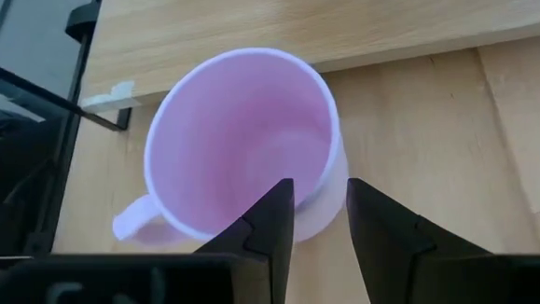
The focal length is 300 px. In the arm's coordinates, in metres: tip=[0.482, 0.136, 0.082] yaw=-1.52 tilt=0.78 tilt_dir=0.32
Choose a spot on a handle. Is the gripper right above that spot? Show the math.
Handle: at (135, 228)
Where the gripper would land: (326, 192)
Error right in the image ~ -0.090 m
Error up in the image ~ -0.010 m
Image right, in the arm's axes = (cos(yaw), sin(yaw)) = (cos(-1.52), sin(-1.52)) = (0.051, -0.999)
Image up, in the arm's axes = (-sin(yaw), cos(yaw)) = (0.999, 0.051)
Move = error right * image right + error up * image up = -0.090 * (0.051, -0.999) + (-0.010) * (0.999, 0.051) = (-0.015, 0.089) m
New position = tip + move = (0.482, 0.136) + (-0.015, 0.089) = (0.467, 0.225) m
Length of the move = sqrt((-0.015)**2 + 0.089**2) = 0.090 m
Lined up (within 0.02 m)? 0.090 >= 0.02, so no
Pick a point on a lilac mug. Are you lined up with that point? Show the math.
Lilac mug: at (243, 134)
Where the gripper would land: (326, 192)
Error right in the image ~ -0.058 m
Error up in the image ~ 0.049 m
Image right, in the arm's axes = (cos(yaw), sin(yaw)) = (cos(-1.52), sin(-1.52)) = (0.051, -0.999)
Image up, in the arm's axes = (-sin(yaw), cos(yaw)) = (0.999, 0.051)
Move = error right * image right + error up * image up = -0.058 * (0.051, -0.999) + 0.049 * (0.999, 0.051) = (0.046, 0.060) m
New position = tip + move = (0.482, 0.136) + (0.046, 0.060) = (0.528, 0.196) m
Length of the move = sqrt(0.046**2 + 0.060**2) = 0.076 m
Lined up (within 0.02 m)? 0.076 >= 0.02, so no
